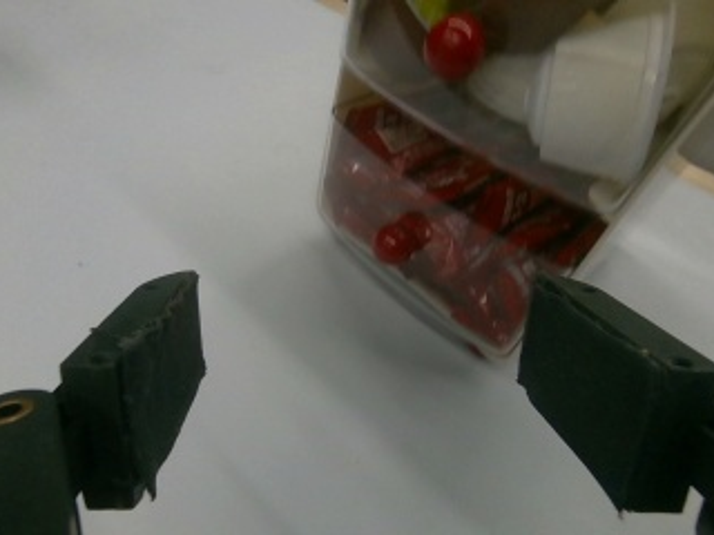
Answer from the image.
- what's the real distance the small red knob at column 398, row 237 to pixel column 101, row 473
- approx 0.148 m
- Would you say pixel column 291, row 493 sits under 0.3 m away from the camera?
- Yes
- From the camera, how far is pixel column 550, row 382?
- 0.088 m, roughly.
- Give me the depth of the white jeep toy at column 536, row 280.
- No white jeep toy in view, so I can't say.
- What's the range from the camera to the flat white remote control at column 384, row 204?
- This photo doesn't show any flat white remote control.
